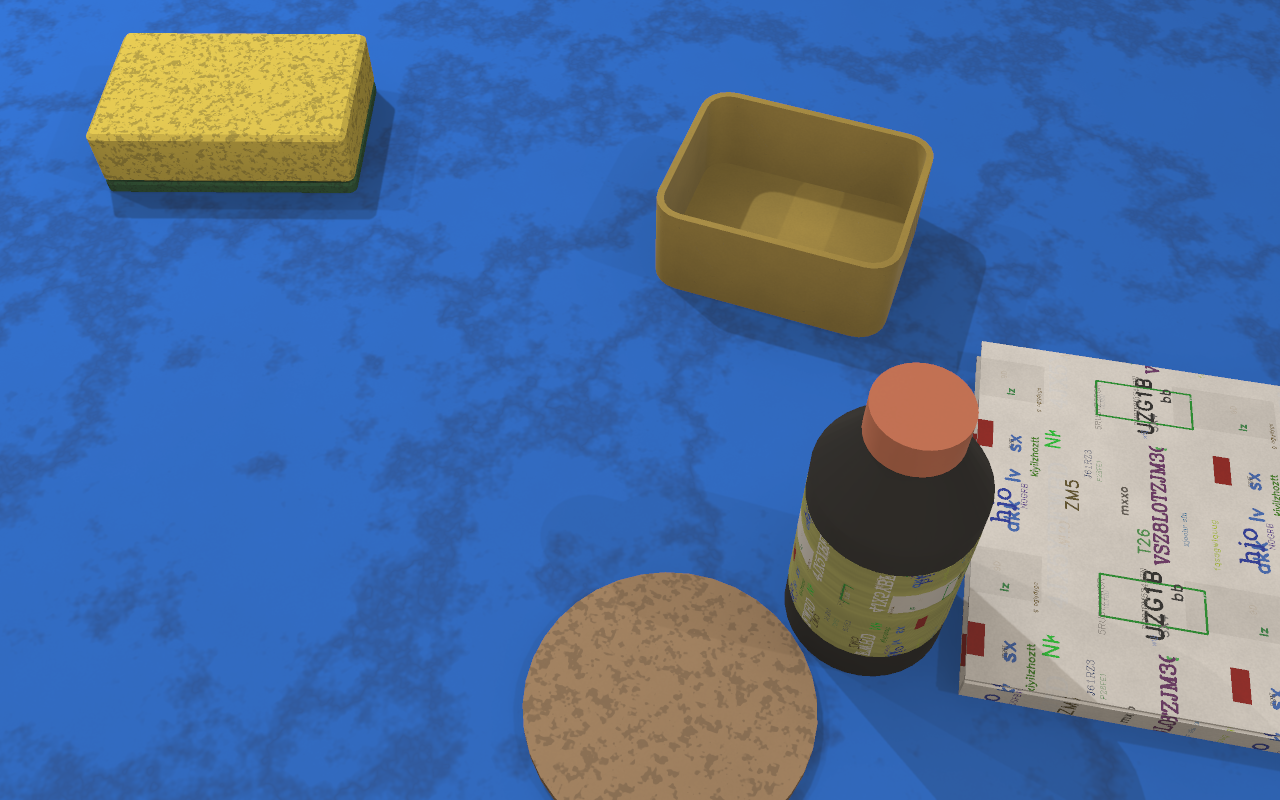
### Is the distance from the camera to the coaster located at (669, 696) smaller than the distance from the camera to the bottle located at (889, 522)? Answer yes or no.
No.

### the sponge located at (235, 113) further from lens than pixel (1133, 489)
Answer yes or no.
Yes.

### So how far away from us is the tray located at (792, 201) in this picture, in inches? No need to be exact. Leave out the unit.
22

### Does pixel (997, 544) appear closer to the camera than pixel (272, 18) in this picture? Answer yes or no.
Yes.

